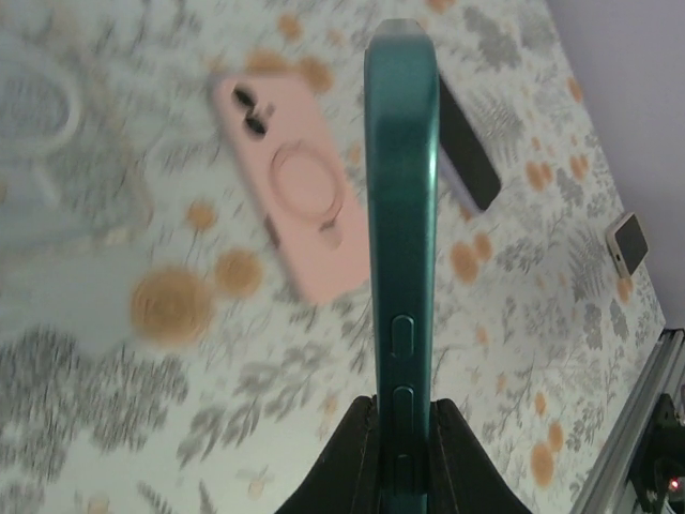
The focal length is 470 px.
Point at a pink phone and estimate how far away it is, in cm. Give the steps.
Position in the image: (273, 120)
Opposite edges: (252, 75), (347, 292)
Apparent span = √((347 − 252)² + (292 − 75)²) = 237 px
Actual span ≈ 15.2 cm
Distance from the camera = focal length × actual span ÷ apparent span = 470 × 15.2 ÷ 237 = 30.1 cm
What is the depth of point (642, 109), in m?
0.789
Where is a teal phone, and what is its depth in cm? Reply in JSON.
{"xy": [399, 58], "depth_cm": 5.8}
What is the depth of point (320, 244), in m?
0.299
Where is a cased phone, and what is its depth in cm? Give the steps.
Position in the image: (626, 240)
Opposite edges: (618, 221), (636, 268)
Apparent span = √((636 − 618)² + (268 − 221)²) = 50 px
Actual span ≈ 7.9 cm
Distance from the camera = focal length × actual span ÷ apparent span = 470 × 7.9 ÷ 50 = 74.3 cm
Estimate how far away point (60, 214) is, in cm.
21.2
